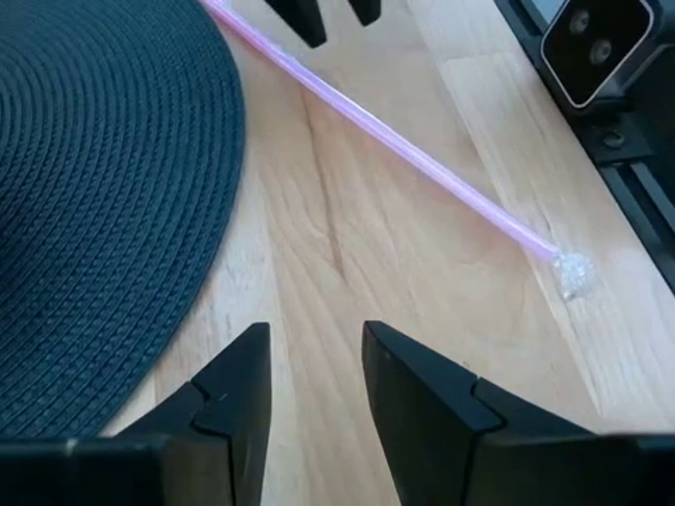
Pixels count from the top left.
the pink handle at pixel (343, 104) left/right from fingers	Right by 0.9 inches
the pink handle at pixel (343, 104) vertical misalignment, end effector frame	Up by 2.0 inches
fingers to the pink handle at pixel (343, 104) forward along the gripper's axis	5.0 inches
